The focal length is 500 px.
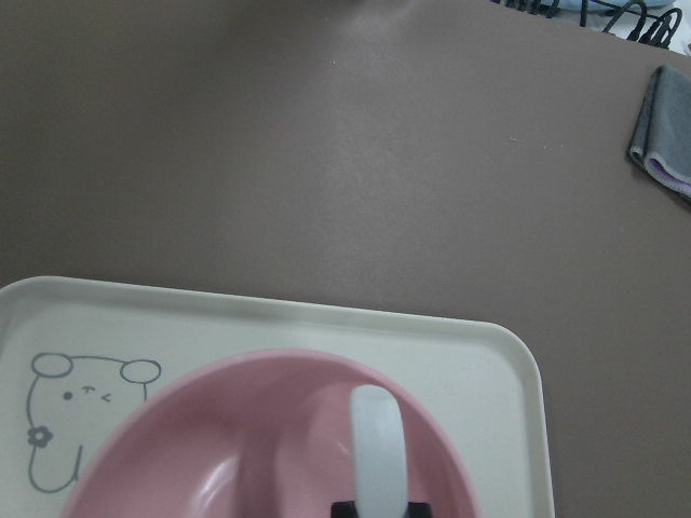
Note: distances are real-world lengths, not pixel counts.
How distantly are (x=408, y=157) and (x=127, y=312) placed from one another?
0.675ft

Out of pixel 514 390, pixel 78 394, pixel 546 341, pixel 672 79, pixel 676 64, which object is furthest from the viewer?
pixel 676 64

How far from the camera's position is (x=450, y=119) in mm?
373

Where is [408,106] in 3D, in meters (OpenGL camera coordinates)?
(0.046, 0.113, -0.366)

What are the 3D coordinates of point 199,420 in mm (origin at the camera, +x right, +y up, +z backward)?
(-61, -66, -209)

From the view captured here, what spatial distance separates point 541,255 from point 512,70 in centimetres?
16.1

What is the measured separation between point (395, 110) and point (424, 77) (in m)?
0.04

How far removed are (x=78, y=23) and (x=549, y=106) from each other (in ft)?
1.13

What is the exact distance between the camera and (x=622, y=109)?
428 mm

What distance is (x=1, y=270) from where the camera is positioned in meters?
0.26

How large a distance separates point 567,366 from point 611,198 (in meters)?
0.15

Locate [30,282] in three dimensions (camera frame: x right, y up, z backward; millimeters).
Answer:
(-156, -10, -247)

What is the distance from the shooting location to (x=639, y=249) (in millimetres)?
378

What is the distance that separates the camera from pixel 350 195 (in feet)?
1.07

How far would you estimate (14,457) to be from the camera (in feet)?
0.75

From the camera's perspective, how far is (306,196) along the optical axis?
31.8 cm

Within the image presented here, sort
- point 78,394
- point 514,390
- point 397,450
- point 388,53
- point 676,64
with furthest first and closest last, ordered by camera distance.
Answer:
point 676,64, point 388,53, point 514,390, point 78,394, point 397,450

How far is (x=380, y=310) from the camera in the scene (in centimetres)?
30.5

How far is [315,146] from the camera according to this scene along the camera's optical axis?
0.33 m

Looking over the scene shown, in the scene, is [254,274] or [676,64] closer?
[254,274]

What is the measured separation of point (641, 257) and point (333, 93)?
25.9 centimetres

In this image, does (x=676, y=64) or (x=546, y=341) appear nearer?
(x=546, y=341)

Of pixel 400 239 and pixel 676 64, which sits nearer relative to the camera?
pixel 400 239
